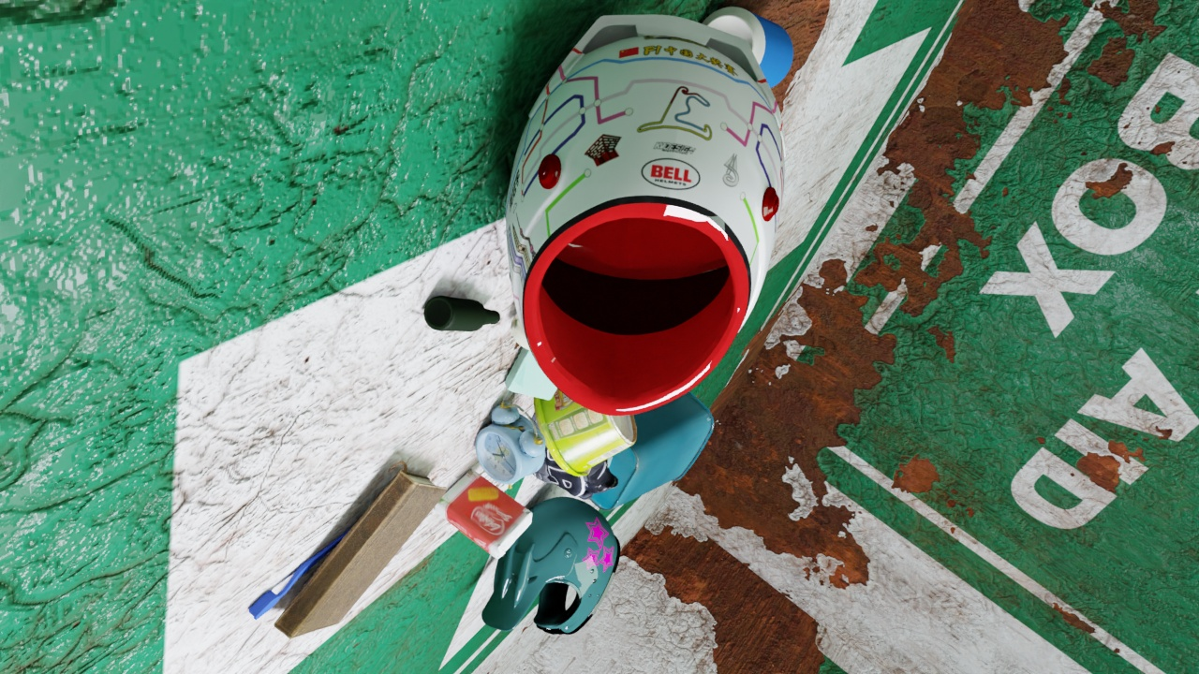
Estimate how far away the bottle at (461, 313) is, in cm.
83.8
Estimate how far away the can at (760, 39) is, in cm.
96.4
